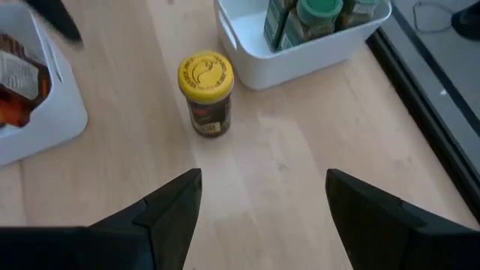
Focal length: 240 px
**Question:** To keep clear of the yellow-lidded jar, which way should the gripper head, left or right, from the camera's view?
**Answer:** right

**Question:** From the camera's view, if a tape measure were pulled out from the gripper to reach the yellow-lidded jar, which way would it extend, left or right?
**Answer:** left

